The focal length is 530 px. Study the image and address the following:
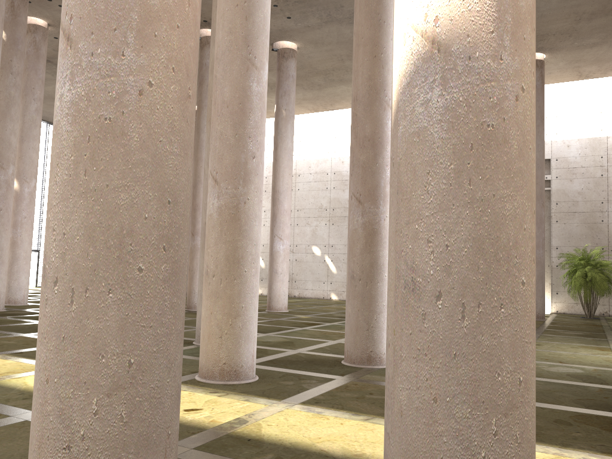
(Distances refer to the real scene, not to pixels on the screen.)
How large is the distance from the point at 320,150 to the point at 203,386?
2535 centimetres

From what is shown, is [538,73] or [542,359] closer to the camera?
[542,359]

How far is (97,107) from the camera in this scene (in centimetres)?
279

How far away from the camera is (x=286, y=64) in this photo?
2078 cm

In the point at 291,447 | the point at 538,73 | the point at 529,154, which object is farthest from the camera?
the point at 538,73

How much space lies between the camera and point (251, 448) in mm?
4572

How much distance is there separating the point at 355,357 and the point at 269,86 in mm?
19559

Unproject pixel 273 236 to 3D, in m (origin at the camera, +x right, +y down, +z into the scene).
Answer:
(-1.25, 0.29, 20.30)

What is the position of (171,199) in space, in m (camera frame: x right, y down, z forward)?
(-0.75, -0.17, 2.95)

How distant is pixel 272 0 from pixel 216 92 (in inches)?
455

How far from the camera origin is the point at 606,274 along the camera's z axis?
21.8m

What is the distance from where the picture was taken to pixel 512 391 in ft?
8.53

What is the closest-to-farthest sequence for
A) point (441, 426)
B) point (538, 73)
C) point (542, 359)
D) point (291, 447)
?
1. point (441, 426)
2. point (291, 447)
3. point (542, 359)
4. point (538, 73)

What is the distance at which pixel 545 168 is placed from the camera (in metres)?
25.7

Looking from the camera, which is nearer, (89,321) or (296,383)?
(89,321)

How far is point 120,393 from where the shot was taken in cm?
272

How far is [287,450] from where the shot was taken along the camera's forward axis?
454 cm

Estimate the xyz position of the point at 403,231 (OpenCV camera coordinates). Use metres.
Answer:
(0.52, 0.01, 2.84)

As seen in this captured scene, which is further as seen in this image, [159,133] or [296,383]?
[296,383]

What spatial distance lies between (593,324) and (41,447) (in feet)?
66.6

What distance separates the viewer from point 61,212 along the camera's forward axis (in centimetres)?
280

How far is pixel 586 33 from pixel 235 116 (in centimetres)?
1715

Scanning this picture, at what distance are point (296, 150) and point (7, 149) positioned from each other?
1787 cm
